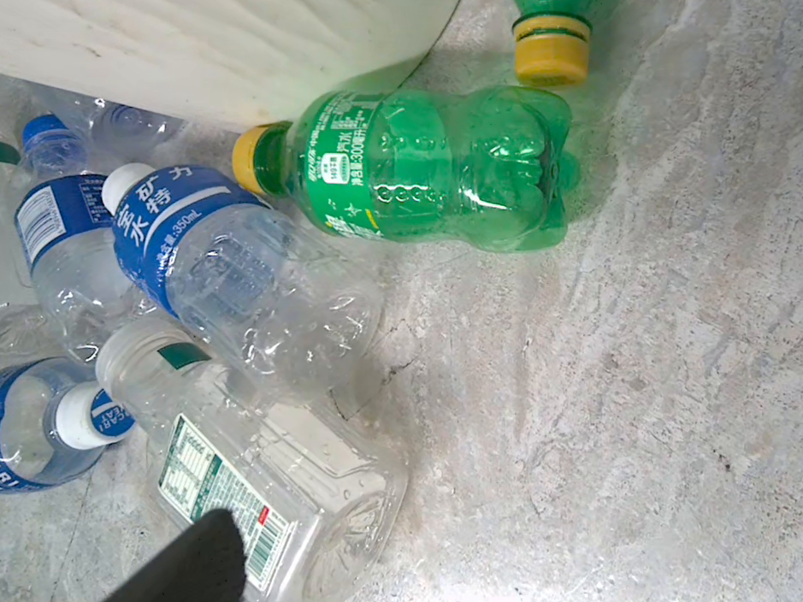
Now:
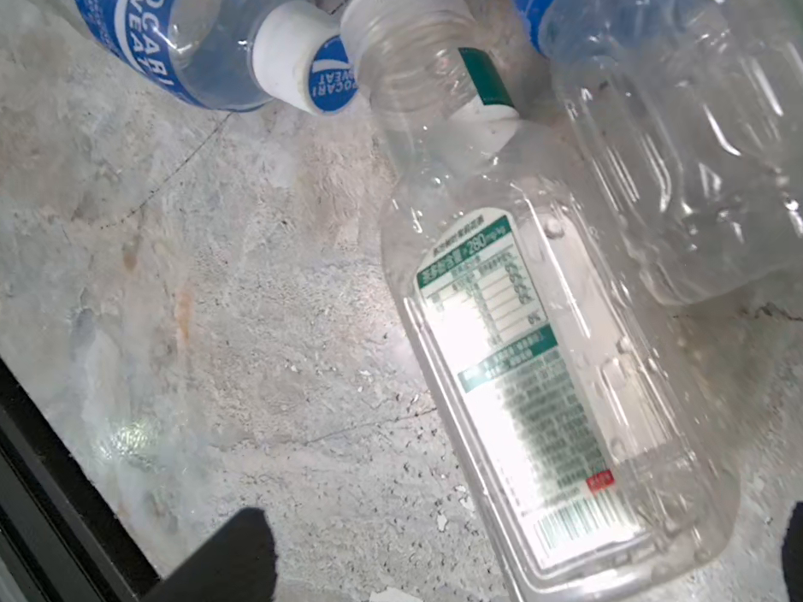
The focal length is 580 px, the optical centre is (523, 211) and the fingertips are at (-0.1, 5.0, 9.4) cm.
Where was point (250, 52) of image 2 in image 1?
[57, 431]
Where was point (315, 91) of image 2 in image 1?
[102, 427]
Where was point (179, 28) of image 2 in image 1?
[12, 447]
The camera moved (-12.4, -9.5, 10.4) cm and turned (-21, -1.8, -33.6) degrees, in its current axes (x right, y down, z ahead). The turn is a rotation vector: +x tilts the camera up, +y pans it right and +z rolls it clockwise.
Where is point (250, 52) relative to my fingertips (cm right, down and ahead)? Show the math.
Match in image 1: (57, 431)
Lens distortion: small
With the camera's turn undone = (57, 431) rotated by (21, 1.8, 33.6) degrees = (96, -63)
Disparity in x = 96 - 250 = -154 px
Pixels from centre = 96 - 523 = -427 px
Depth = (focal length · move right - pixels from centre · move ahead) / disparity = (580 · (-12.4) - (-427) · 10.4) / (-154) = (-7192 - (-4440.8)) / (-154) = -2751.2 / (-154) = 17.9 cm
Right of the camera ≈ -8.5 cm
Down from the camera ≈ -4.6 cm
From the fingertips = (right, down, depth) - fingertips = (-8.5, -4.6, 17.9) - (-0.1, 5.0, 9.4) = (-8.4, -9.6, 8.5) cm
If I closed now, would that point be between the fingertips? no
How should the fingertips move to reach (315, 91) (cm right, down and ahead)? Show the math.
Match in image 1: (102, 427)
Lens distortion: small
With the camera's turn undone = (102, 427) rotated by (21, 1.8, 33.6) degrees = (137, -41)
Disparity in x = 137 - 315 = -178 px
Pixels from centre = 137 - 523 = -386 px
Depth = (focal length · move right - pixels from centre · move ahead) / disparity = (580 · (-12.4) - (-386) · 10.4) / (-178) = (-7192 - (-4014.4)) / (-178) = -3177.6 / (-178) = 17.9 cm
Right of the camera ≈ -6.4 cm
Down from the camera ≈ -3.5 cm
From the fingertips = (right, down, depth) - fingertips = (-6.4, -3.5, 17.9) - (-0.1, 5.0, 9.4) = (-6.3, -8.5, 8.5) cm
If I closed now, would that point be between the fingertips? no
